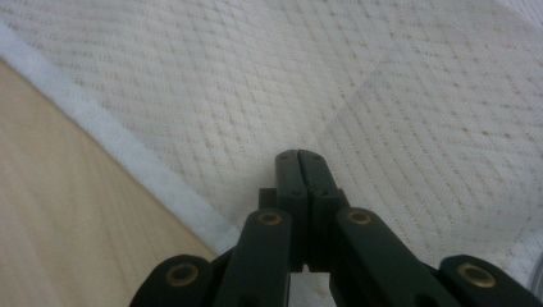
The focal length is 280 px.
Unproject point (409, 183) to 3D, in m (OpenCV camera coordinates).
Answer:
(0.064, 0.014, 0.129)

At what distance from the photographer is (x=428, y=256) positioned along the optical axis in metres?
0.118

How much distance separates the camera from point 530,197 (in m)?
0.127

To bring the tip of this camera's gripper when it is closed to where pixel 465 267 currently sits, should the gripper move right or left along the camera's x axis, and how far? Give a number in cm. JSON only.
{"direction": "right", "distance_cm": 3.0}

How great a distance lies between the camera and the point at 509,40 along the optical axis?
144 mm

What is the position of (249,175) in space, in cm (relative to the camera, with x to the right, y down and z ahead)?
(-0.9, 1.0, 11.8)

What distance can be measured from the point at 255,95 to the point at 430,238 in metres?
0.102

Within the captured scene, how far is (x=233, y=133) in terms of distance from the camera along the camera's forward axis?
128 millimetres

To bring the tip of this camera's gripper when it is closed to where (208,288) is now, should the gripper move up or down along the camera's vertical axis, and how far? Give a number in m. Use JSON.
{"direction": "down", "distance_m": 0.019}

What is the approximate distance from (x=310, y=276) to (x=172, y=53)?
113 mm

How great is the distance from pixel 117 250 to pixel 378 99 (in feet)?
0.439

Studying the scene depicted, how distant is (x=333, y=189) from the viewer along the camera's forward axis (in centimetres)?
7.8

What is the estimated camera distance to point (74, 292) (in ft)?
0.349

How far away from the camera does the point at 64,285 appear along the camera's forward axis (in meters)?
0.106

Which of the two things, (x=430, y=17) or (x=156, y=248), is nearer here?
(x=156, y=248)

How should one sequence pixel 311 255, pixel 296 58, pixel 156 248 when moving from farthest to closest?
pixel 296 58 → pixel 156 248 → pixel 311 255

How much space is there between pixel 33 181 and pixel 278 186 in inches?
4.08

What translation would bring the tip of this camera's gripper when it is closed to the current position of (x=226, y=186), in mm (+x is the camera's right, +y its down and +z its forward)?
(-29, 8, 10)

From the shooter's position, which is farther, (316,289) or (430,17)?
(430,17)

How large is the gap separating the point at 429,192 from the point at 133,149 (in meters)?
0.135

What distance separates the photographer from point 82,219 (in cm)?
11.1

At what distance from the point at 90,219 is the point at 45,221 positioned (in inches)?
0.67

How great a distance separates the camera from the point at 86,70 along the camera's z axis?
126mm

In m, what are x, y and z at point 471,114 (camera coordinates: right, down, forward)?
(0.099, -0.019, 0.136)

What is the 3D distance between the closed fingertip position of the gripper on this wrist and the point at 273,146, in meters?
0.021

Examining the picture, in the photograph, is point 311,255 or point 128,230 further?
point 128,230

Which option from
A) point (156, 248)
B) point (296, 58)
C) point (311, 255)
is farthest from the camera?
point (296, 58)
